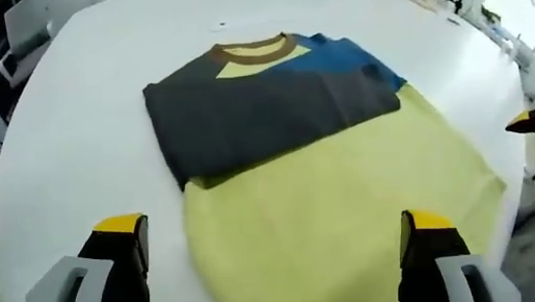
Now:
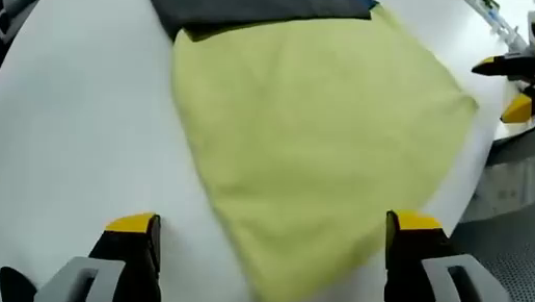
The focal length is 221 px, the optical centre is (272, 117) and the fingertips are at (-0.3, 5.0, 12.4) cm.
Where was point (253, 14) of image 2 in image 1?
[272, 142]
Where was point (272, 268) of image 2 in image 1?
out of view
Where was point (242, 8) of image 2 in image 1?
[258, 134]
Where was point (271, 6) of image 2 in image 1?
[292, 124]
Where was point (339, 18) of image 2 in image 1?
[368, 120]
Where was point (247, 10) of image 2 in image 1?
[264, 137]
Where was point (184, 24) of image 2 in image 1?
[192, 173]
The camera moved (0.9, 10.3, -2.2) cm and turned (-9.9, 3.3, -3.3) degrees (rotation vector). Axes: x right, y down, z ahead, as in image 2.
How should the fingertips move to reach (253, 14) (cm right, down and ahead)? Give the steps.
In image 1: (272, 142)
Lens distortion: too large to triangulate
Depth ≈ 22.9 cm
Right of the camera ≈ -2.1 cm
Down from the camera ≈ -11.7 cm
From the fingertips = (right, down, depth) − fingertips = (-2.1, -11.7, 22.9) − (-0.3, 5.0, 12.4) = (-1.8, -16.7, 10.5) cm
Would the fingertips close on that exact spot? no
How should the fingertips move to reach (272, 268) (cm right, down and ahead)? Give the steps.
In image 1: out of view, so can't triangulate
Depth ≈ 10.9 cm
Right of the camera ≈ 0.0 cm
Down from the camera ≈ 8.9 cm
From the fingertips = (right, down, depth) − fingertips = (0.0, 8.9, 10.9) − (-0.3, 5.0, 12.4) = (0.3, 3.9, -1.5) cm
Would the fingertips close on that exact spot? no
